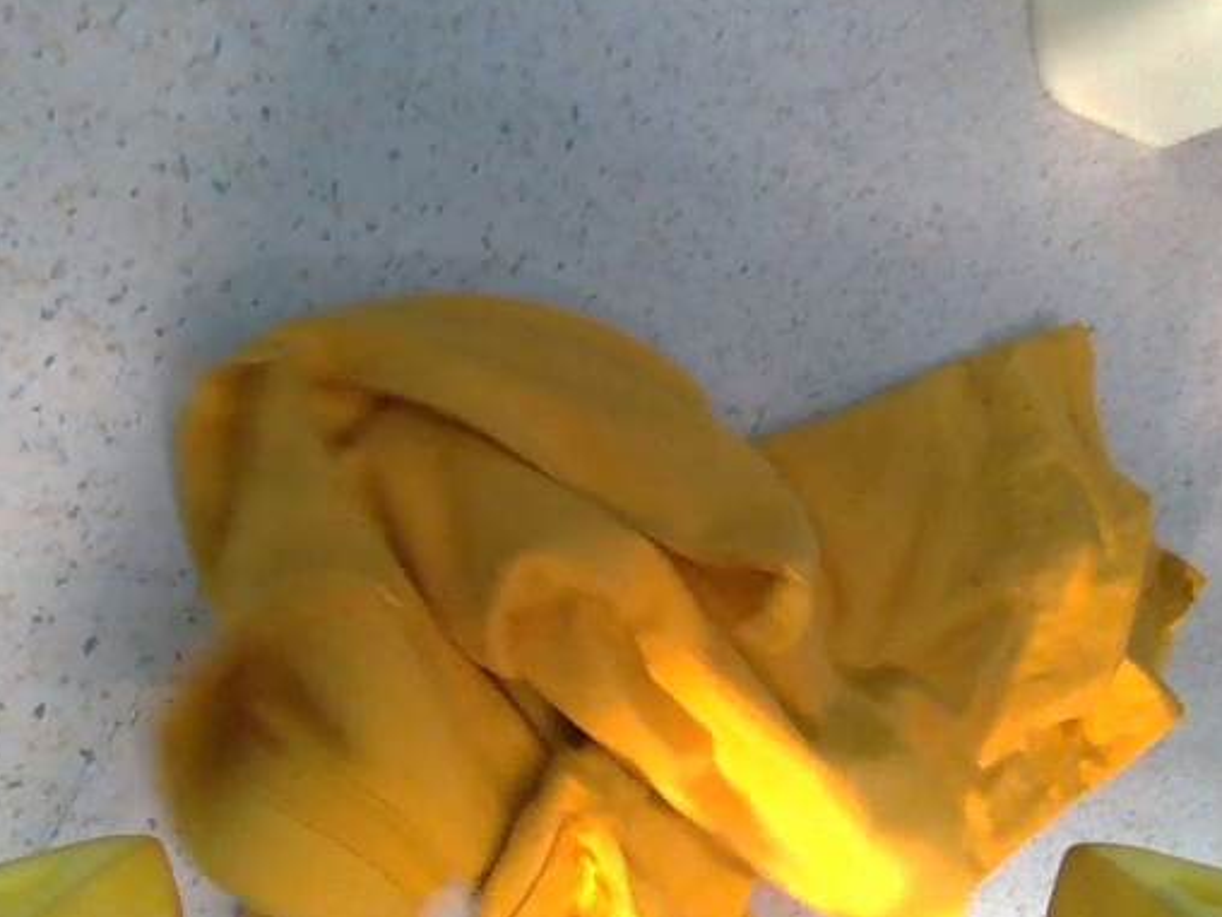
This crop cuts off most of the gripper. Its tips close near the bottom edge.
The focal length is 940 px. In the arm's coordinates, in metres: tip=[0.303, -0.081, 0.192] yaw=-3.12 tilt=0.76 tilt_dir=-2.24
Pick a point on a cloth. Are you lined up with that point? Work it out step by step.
Cloth: pixel (566, 651)
Going straight down, the gripper lands at: (323, 756)
Error right in the picture: about 0.061 m
Error up in the picture: about 0.021 m
Picture right, in the arm's axes = (cos(yaw), sin(yaw)) = (cos(-3.12), sin(-3.12)) = (-1.000, -0.022)
Picture up, in the arm's axes = (-sin(yaw), cos(yaw)) = (0.022, -1.000)
Move = error right * picture right + error up * picture up = 0.061 * (-1.000, -0.022) + 0.021 * (0.022, -1.000) = (-0.061, -0.022) m
New position = tip + move = (0.303, -0.081) + (-0.061, -0.022) = (0.242, -0.103) m
Length of the move = sqrt((-0.061)^2 + (-0.022)^2) = 0.065 m
Lined up (within 0.02 m)? 0.065 >= 0.02, so no
